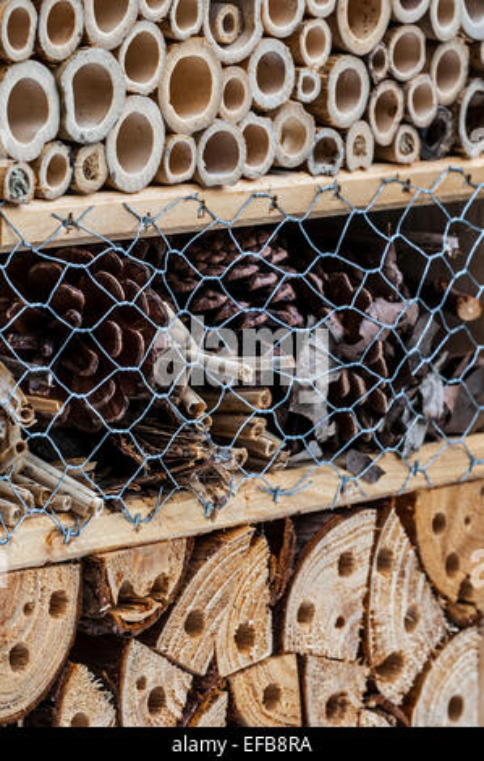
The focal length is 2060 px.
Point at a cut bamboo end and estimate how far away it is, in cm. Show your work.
Pixel: (89, 94)
Edge pixels: (84, 143), (96, 49)
Span in pixels = √((96 − 84)² + (143 − 49)²) = 95 px
Real span ≈ 2.8 cm
Distance = focal length × real span / span in pixels = 2060 × 2.8 / 95 = 60.7 cm
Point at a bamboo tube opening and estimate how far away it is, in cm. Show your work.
Pixel: (143, 57)
Edge pixels: (140, 94), (146, 21)
Span in pixels = √((146 − 140)² + (94 − 21)²) = 73 px
Real span ≈ 2.2 cm
Distance = focal length × real span / span in pixels = 2060 × 2.2 / 73 = 62.1 cm
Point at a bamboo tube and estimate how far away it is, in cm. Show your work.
Pixel: (135, 144)
Edge pixels: (125, 191), (146, 97)
Span in pixels = √((146 − 125)² + (191 − 97)²) = 96 px
Real span ≈ 2.9 cm
Distance = focal length × real span / span in pixels = 2060 × 2.9 / 96 = 62.2 cm
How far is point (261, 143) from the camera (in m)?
0.658
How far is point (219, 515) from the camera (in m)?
0.663
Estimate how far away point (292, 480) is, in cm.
68.7
